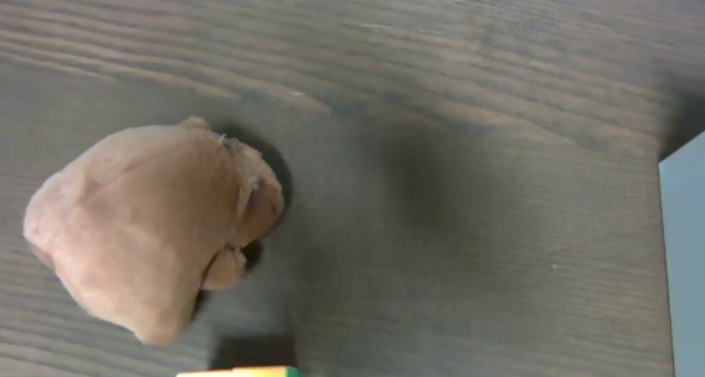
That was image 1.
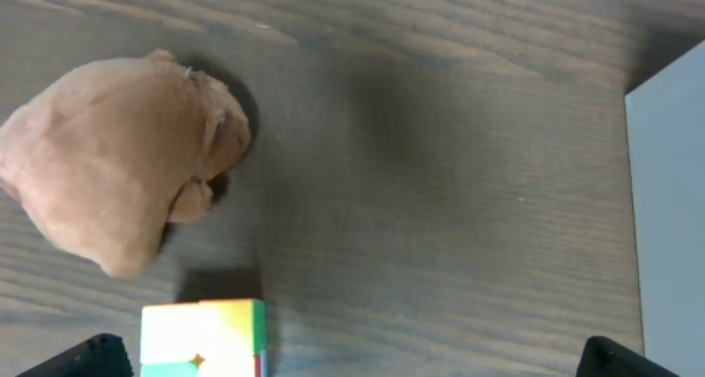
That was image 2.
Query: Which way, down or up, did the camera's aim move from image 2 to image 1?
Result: up
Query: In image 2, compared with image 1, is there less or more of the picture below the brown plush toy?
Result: more
